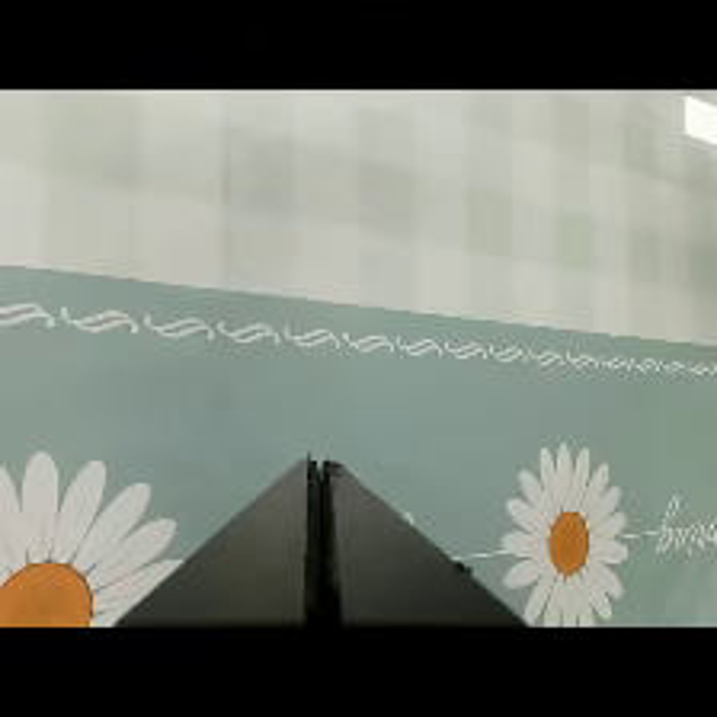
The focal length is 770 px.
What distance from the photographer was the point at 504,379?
454 millimetres

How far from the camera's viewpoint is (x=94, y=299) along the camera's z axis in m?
0.315

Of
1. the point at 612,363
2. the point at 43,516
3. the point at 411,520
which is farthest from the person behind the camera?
the point at 612,363

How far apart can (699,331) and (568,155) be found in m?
0.184

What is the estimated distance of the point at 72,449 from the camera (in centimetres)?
30.3

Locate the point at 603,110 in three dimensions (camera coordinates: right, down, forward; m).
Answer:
(0.188, -0.182, 0.536)

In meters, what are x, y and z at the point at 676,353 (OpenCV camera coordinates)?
(0.252, -0.013, 0.564)

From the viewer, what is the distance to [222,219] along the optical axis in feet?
1.158

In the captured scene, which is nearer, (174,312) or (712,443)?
(174,312)

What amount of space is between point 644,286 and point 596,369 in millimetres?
87

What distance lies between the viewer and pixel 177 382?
33.3 centimetres

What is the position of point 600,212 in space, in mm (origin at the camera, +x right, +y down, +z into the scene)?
(181, -108, 524)

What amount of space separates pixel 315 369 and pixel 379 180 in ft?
0.367

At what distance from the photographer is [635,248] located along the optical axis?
0.545 m

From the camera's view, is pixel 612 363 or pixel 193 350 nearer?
pixel 193 350

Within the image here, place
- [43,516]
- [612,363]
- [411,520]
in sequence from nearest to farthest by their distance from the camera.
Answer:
[43,516], [411,520], [612,363]

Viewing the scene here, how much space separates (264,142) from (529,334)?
20.4 centimetres

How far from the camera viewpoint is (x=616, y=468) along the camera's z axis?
509 mm

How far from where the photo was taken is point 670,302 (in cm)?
56.6

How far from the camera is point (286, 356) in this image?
36.7 cm

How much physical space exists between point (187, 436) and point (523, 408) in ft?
0.718

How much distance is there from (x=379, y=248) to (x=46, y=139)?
0.567ft
